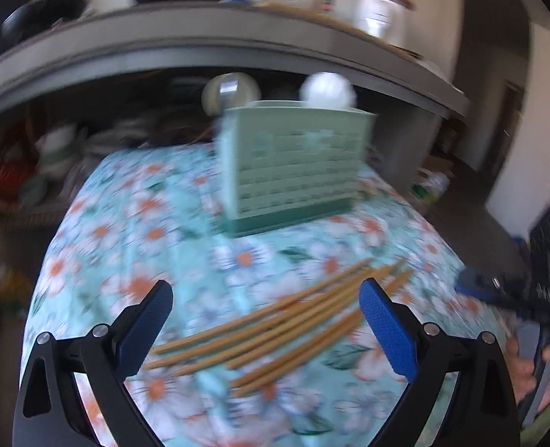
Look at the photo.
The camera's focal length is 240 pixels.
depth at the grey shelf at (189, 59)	0.309 m.
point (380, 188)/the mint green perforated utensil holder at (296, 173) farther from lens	Point (380, 188).
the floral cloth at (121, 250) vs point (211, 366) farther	The floral cloth at (121, 250).
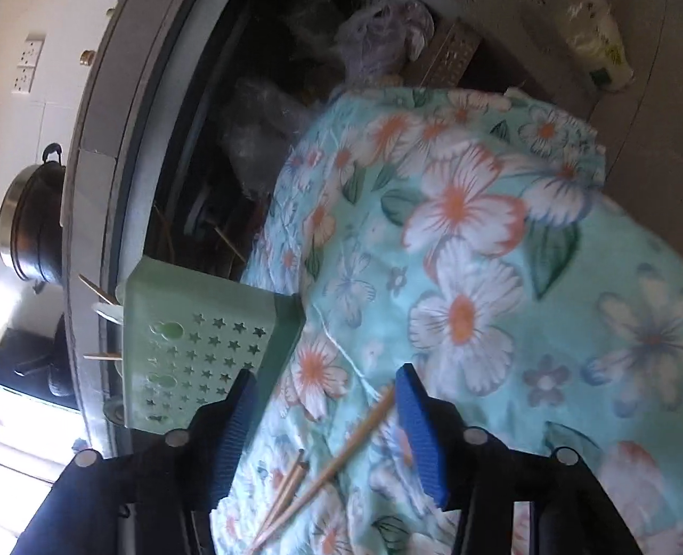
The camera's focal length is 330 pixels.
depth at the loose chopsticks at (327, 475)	0.165 m.
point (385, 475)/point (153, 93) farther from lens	Point (153, 93).
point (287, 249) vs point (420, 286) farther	Point (287, 249).
